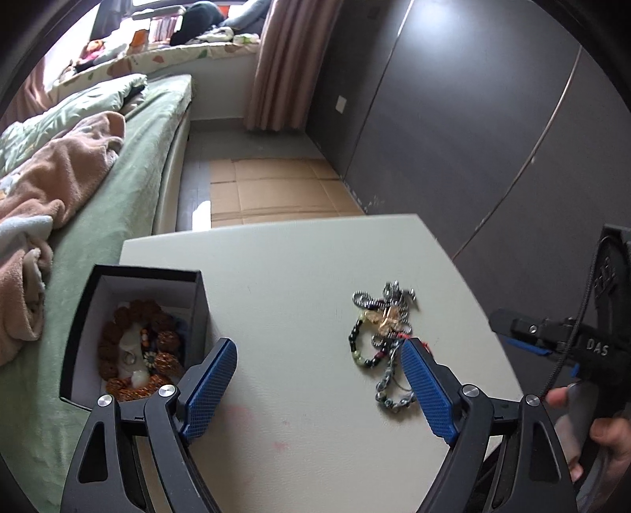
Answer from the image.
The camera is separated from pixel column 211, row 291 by 22.0 cm.
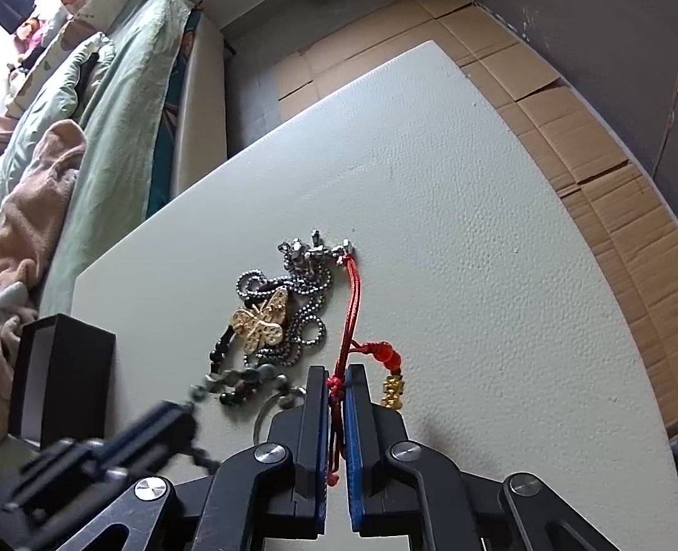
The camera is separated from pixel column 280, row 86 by 112.1 cm.
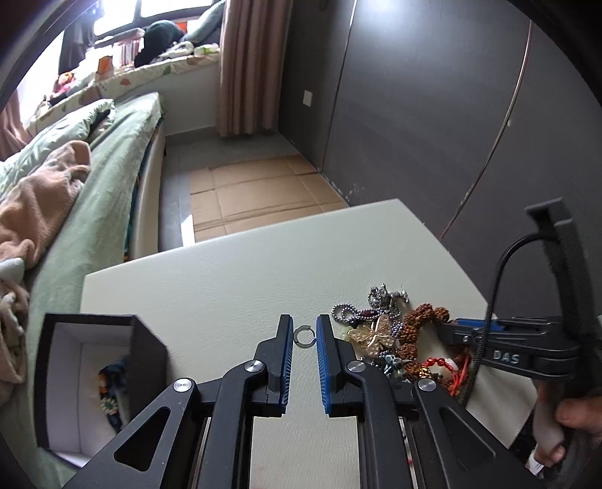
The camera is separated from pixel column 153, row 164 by 73.6 cm.
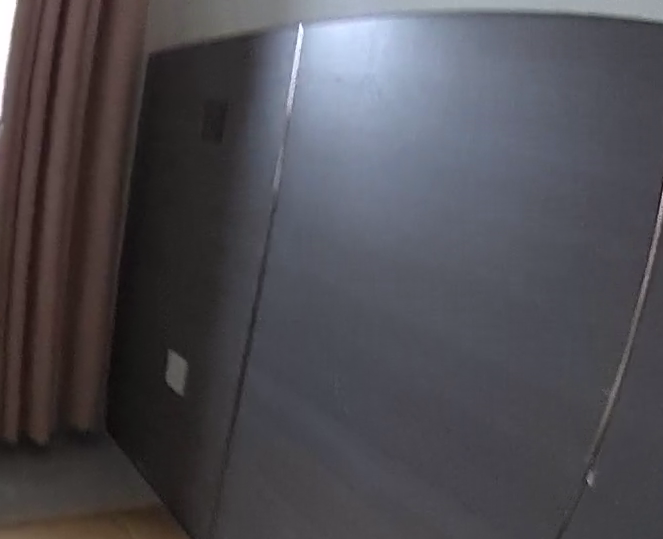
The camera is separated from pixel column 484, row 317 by 82.2 cm.
